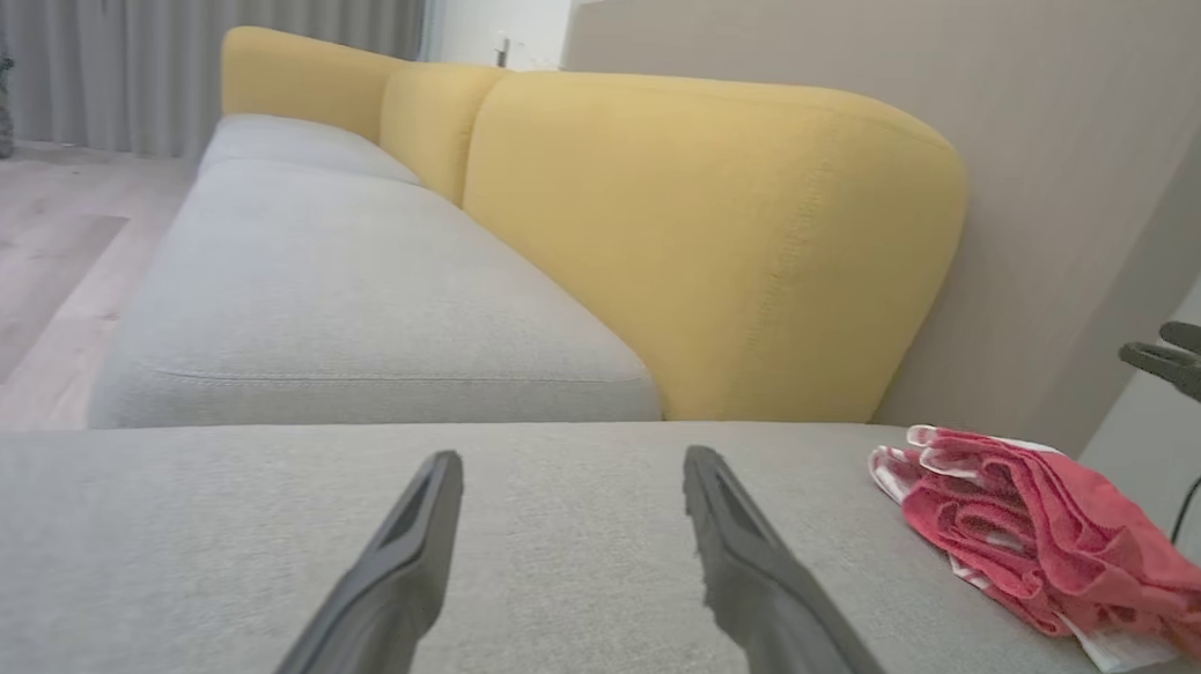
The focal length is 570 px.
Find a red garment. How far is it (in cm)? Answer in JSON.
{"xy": [1033, 521], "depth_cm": 29.9}
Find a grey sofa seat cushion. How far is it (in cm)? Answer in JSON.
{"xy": [339, 308], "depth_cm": 56.3}
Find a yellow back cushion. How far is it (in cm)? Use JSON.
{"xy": [730, 209], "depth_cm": 64.2}
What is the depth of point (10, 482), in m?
0.254
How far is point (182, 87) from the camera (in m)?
2.752
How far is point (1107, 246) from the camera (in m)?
0.586
